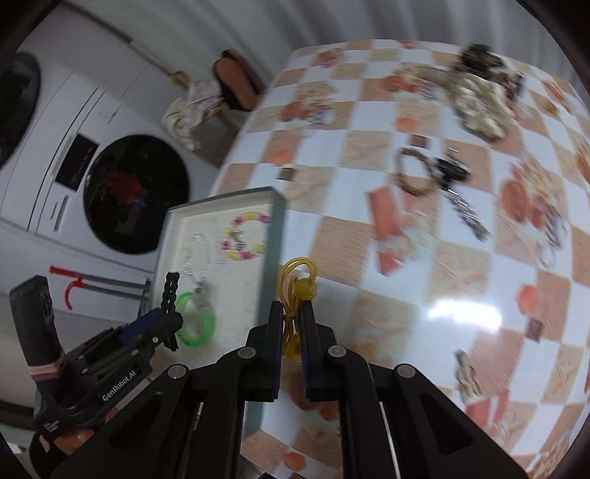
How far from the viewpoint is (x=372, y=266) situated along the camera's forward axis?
0.21 metres

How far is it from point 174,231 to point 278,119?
261mm

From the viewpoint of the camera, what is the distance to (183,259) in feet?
1.11

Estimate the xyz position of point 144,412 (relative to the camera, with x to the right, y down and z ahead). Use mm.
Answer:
(-41, 45, 42)

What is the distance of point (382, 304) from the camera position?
0.20 m

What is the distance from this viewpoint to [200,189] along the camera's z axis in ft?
3.31

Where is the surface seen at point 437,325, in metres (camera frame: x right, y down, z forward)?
(0.135, 0.067, 0.166)

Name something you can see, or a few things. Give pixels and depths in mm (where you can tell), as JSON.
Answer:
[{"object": "checked tablecloth", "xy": [406, 258], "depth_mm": 198}, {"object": "tray", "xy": [275, 228], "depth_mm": 252}, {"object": "bead", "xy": [299, 284], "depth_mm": 132}, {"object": "cream scrunchie", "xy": [479, 100]}, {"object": "rhinestone clip", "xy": [468, 214], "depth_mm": 174}, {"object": "brown braided hair ring", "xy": [415, 173]}]

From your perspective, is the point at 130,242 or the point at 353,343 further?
the point at 130,242

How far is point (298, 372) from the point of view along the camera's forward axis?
215 mm

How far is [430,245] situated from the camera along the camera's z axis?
18.9cm

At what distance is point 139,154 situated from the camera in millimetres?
695

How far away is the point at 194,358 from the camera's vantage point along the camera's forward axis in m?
0.28

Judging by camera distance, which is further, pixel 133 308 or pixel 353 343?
pixel 133 308

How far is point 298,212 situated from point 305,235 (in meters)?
0.03

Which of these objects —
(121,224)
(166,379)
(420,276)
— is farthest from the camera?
(121,224)

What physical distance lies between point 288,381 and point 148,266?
2.987ft

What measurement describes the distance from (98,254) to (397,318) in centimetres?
97.8
